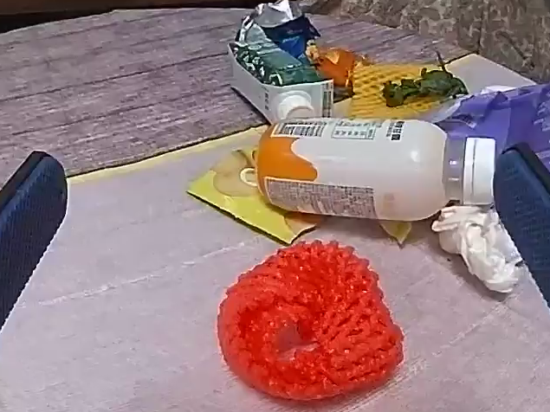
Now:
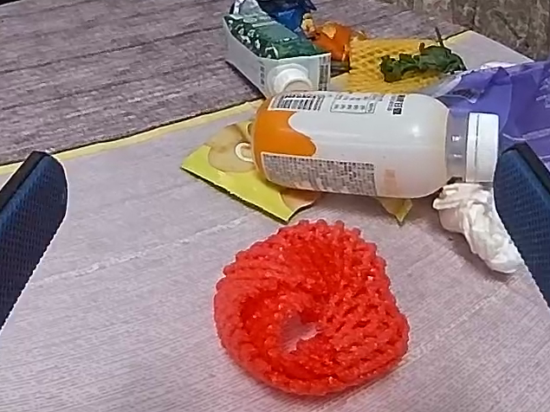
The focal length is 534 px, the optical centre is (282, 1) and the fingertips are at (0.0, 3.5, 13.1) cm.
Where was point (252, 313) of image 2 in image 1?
[249, 323]
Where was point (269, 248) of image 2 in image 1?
[268, 267]
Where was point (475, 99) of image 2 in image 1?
[474, 123]
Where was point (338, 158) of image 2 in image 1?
[339, 182]
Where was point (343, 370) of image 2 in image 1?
[336, 372]
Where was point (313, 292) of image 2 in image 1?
[309, 306]
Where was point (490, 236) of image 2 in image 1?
[487, 257]
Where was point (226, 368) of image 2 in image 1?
[230, 383]
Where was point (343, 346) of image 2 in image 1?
[335, 350]
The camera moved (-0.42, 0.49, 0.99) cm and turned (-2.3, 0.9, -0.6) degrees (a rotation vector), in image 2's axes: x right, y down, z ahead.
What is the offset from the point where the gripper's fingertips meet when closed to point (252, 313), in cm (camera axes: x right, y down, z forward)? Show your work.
Same point in image 1: (249, 323)
Lens distortion: too large to triangulate
Estimated depth ≈ 18.6 cm
Right of the camera ≈ -1.2 cm
Down from the camera ≈ 12.4 cm
Offset = (right, down, depth) - fingertips = (-1.2, 12.4, 18.6) - (0.0, 3.5, 13.1) = (-1.2, 8.9, 5.5) cm
Would closing now pinch that exact spot? no
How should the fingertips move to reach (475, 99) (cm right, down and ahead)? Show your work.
Same point in image 1: (474, 123)
Lens distortion: too large to triangulate
Estimated depth ≈ 34.4 cm
Right of the camera ≈ 13.2 cm
Down from the camera ≈ 6.7 cm
Offset = (right, down, depth) - fingertips = (13.2, 6.7, 34.4) - (0.0, 3.5, 13.1) = (13.2, 3.2, 21.3) cm
Would closing now pinch that exact spot? no
